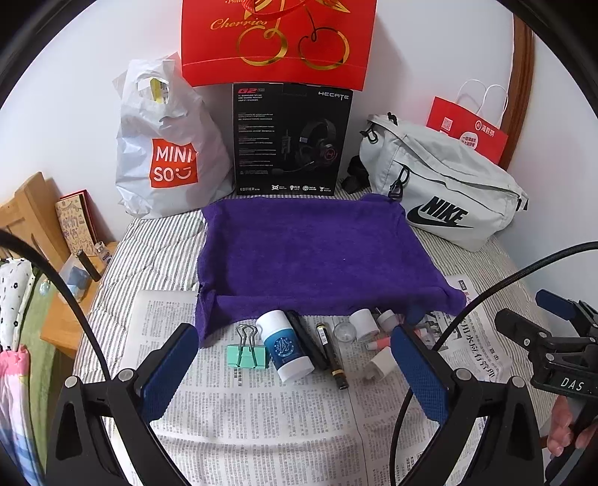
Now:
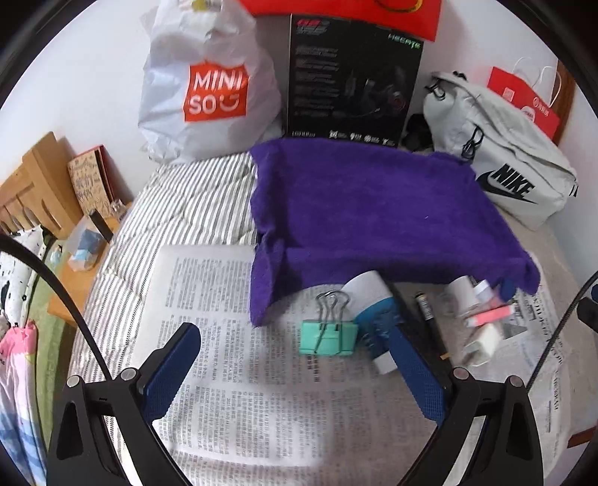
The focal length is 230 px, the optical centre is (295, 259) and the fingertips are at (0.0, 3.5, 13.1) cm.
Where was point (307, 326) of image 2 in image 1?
[230, 348]
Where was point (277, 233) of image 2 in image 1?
[214, 284]
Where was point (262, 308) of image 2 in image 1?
[201, 337]
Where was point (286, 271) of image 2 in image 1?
[217, 312]
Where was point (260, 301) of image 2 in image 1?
[200, 332]
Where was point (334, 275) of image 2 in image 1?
[255, 313]
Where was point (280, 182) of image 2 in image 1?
[223, 241]
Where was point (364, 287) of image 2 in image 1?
[270, 321]
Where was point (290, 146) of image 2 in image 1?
[234, 207]
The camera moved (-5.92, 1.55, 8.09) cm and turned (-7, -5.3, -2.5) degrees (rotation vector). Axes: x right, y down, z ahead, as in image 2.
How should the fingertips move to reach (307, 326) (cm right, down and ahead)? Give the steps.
Same point in image 1: (230, 348)
Lens distortion: too large to triangulate
Depth ≈ 15.9 cm
Right of the camera ≈ 0.9 cm
Down from the camera ≈ 4.8 cm
Offset = (right, down, depth) - fingertips = (0.9, 4.8, 15.9) - (0.0, 3.5, 13.1) = (0.9, 1.3, 2.8) cm
Would closing now pinch that exact spot? no
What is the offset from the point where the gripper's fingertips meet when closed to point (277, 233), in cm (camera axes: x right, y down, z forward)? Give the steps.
Same point in image 1: (214, 284)
Lens distortion: too large to triangulate
Depth ≈ 19.3 cm
Right of the camera = (x - centre x) * depth / focal length = (277 - 295) * 19.3 / 230 = -1.5 cm
Down from the camera = (y - centre y) * depth / focal length = (233 - 259) * 19.3 / 230 = -2.2 cm
Offset = (right, down, depth) - fingertips = (-1.5, -2.2, 19.3) - (0.0, 3.5, 13.1) = (-1.5, -5.7, 6.2) cm
Would closing now pinch that exact spot? no
